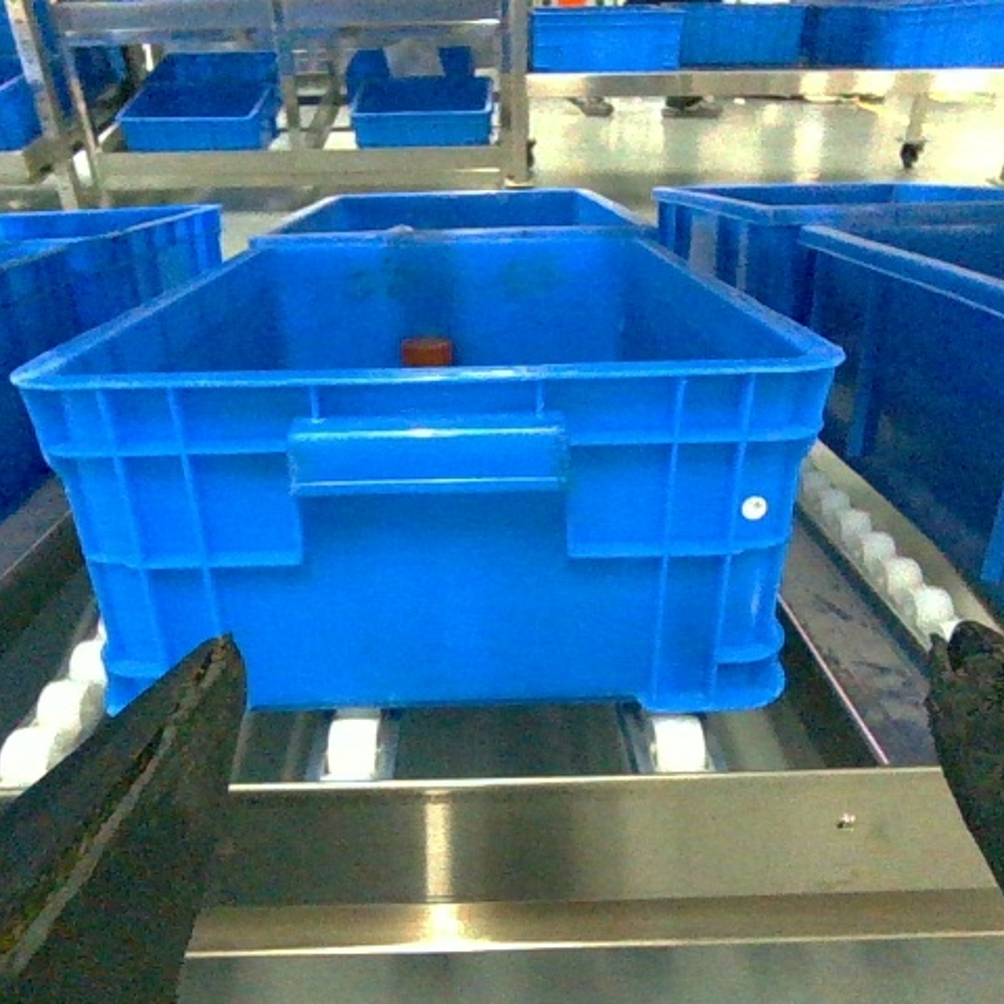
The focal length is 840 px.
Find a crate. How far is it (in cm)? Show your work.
Location: (425, 505)
Opposite edges: (44, 452), (806, 452)
Size in the image = 806 - 44 = 762 px
Actual size ≈ 29.5 cm
Distance = focal length · actual size / size in the image = 840 · 29.5 / 762 = 32.5 cm
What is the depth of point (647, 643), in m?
0.36
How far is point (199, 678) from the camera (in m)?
0.09
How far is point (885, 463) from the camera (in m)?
0.60
